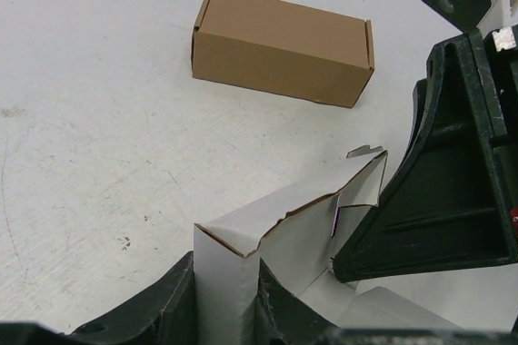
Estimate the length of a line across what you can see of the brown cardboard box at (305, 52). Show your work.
Actual size ~ 18.0 cm
Edge pixels: (193, 30), (373, 66)
Size in the image = sqrt((373 - 193)**2 + (66 - 30)**2) = 184 px
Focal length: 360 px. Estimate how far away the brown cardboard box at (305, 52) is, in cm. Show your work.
Depth = focal length * actual size / size in the image = 360 * 18.0 / 184 = 35.2 cm
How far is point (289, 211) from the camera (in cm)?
12.3
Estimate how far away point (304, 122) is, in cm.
37.1
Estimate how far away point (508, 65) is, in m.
0.146
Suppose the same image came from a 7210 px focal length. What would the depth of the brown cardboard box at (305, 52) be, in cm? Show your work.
Depth = focal length * actual size / size in the image = 7210 * 18.0 / 184 = 705.3 cm
